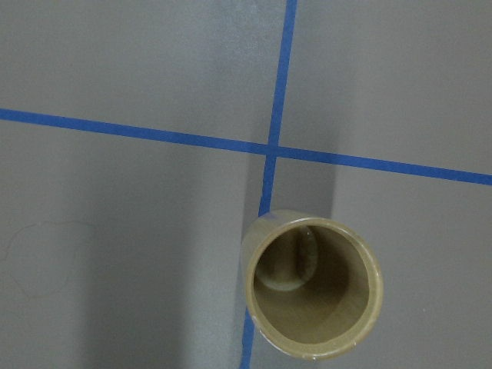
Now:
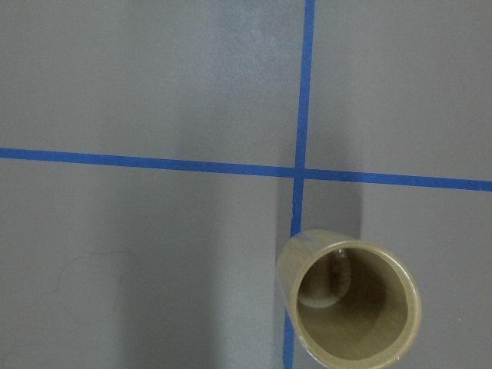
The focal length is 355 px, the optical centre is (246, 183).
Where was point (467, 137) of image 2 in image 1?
[446, 126]
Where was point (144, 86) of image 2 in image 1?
[112, 46]
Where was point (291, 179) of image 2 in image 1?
[263, 156]
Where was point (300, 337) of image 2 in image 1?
[253, 316]
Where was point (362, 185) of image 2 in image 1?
[335, 167]
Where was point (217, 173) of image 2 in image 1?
[186, 145]
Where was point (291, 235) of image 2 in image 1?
[259, 215]
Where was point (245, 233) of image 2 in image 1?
[211, 209]
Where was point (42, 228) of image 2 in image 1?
out of view
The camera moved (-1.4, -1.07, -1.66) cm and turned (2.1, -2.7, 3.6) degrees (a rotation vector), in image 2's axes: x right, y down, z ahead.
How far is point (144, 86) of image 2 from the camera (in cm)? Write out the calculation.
In image 1: (112, 46)
Lens distortion: small
Without the rotation = (112, 46) rotated by (-2.1, 2.7, -3.6) degrees = (125, 71)
Disparity in x = 125 - 144 = -19 px
Pixels from centre = 125 - 246 = -121 px
Depth = (focal length * move right - pixels from centre * move ahead) / disparity = (355 * (-1.4) - (-121) * (-1.66)) / (-19) = (-497 - 200.86) / (-19) = -697.86 / (-19) = 36.7 cm
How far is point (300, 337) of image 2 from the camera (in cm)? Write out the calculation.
In image 1: (253, 316)
Lens distortion: small
Without the rotation = (253, 316) rotated by (-2.1, 2.7, -3.6) degrees = (279, 330)
Disparity in x = 279 - 300 = -21 px
Pixels from centre = 279 - 246 = 33 px
Depth = (focal length * move right - pixels from centre * move ahead) / disparity = (355 * (-1.4) - 33 * (-1.66)) / (-21) = (-497 - (-54.78)) / (-21) = -442.22 / (-21) = 21.1 cm
